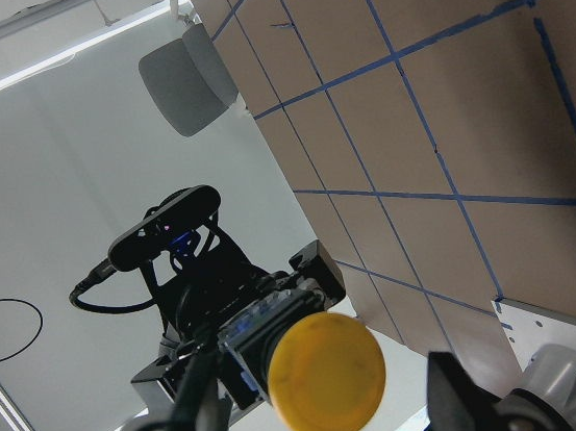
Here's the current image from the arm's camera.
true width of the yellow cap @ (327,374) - 4.0 cm
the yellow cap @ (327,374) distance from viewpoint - 15.8 cm
